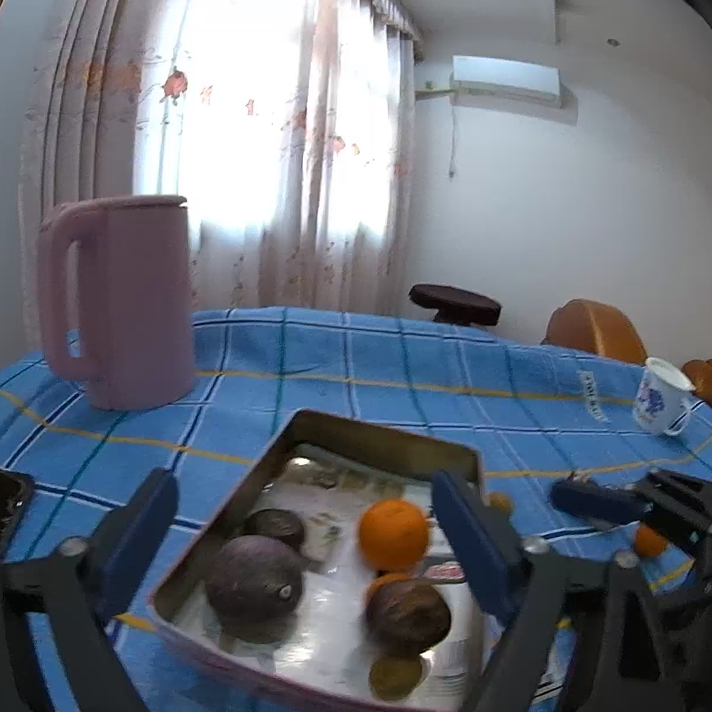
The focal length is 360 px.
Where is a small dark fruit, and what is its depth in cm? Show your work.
Pixel: (276, 528)
Opposite edges: (250, 516), (305, 536)
Apparent size = √((305 - 250)² + (536 - 516)²) = 59 px
Physical size ≈ 3.4 cm
Depth = focal length × physical size / apparent size = 360 × 3.4 / 59 = 20.7 cm
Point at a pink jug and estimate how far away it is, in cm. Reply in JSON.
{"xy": [121, 304], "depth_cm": 29.7}
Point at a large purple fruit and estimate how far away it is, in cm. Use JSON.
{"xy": [255, 587], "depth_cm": 13.5}
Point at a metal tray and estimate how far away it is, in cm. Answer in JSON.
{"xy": [383, 438], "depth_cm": 26.7}
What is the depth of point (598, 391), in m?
0.413
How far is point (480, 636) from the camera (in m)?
0.124
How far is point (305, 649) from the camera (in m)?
0.143
